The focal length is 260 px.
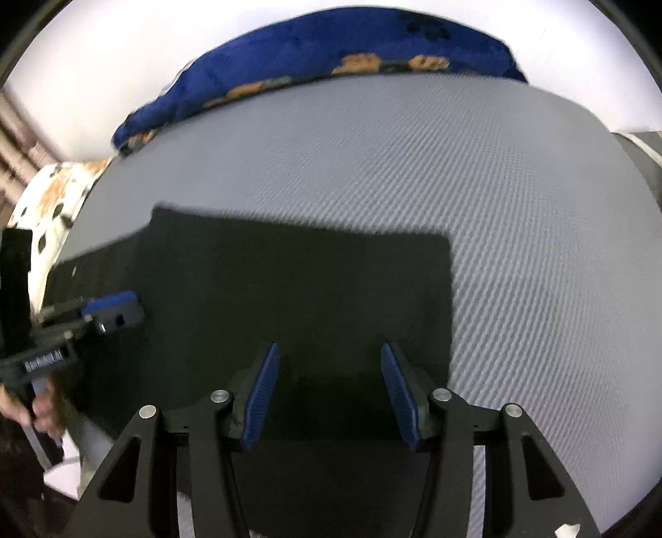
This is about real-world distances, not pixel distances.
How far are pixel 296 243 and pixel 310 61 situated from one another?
292 mm

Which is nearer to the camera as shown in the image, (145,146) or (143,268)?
(143,268)

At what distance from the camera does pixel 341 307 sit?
0.143 meters

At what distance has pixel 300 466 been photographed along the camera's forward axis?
10.6 cm

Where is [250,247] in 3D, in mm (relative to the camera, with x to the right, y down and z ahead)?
(-58, -23, 177)

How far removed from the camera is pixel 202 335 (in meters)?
0.157

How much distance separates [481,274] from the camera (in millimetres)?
139

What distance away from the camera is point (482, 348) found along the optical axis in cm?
12.2

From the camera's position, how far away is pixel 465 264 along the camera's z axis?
0.144 m

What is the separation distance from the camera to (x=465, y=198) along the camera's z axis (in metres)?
0.163

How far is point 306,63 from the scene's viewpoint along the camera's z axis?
259 mm

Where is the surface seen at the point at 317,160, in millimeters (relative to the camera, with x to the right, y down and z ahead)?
(-12, -107, 211)

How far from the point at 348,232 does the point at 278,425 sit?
0.416ft

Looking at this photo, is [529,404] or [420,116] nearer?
[529,404]

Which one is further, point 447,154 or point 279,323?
point 447,154

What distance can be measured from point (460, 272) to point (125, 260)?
0.313 m

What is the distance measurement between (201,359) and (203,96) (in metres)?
0.408

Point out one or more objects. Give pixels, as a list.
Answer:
- floral cloth [54, 195]
